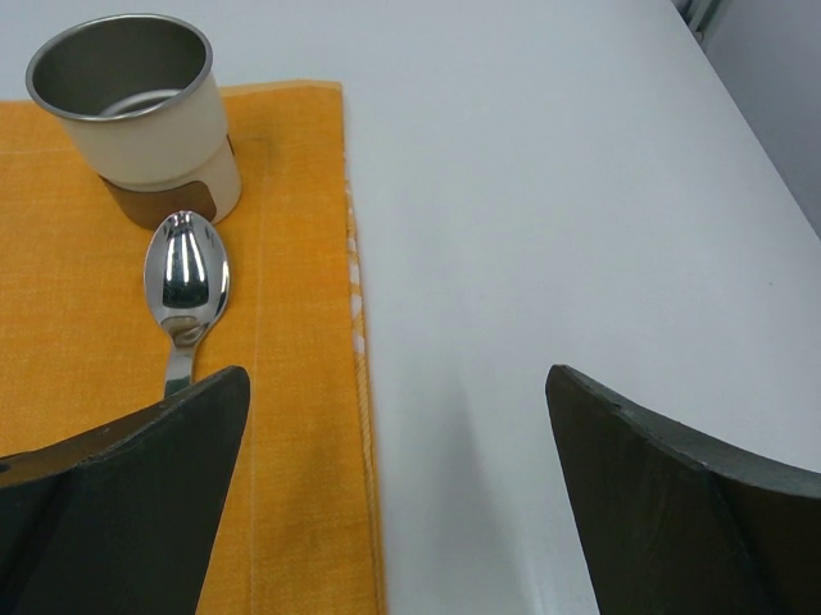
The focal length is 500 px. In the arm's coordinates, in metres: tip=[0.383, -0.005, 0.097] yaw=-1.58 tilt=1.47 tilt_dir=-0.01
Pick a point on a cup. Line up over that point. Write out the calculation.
Cup: at (143, 115)
Where the gripper would land: (396, 464)
Offset right in the picture ≈ -0.108 m
Offset up in the picture ≈ 0.118 m
Picture right, in the arm's axes = (cos(yaw), sin(yaw)) = (cos(-1.58), sin(-1.58)) = (-0.009, -1.000)
Picture up, in the arm's axes = (-sin(yaw), cos(yaw)) = (1.000, -0.009)
Move = offset right × picture right + offset up × picture up = -0.108 × (-0.009, -1.000) + 0.118 × (1.000, -0.009) = (0.119, 0.107) m
Target = tip + move = (0.383, -0.005) + (0.119, 0.107) = (0.502, 0.102) m
Length of the move = √(0.119² + 0.107²) = 0.160 m
Lined up before moving (within 0.02 m)? 0.160 ≥ 0.02, so no
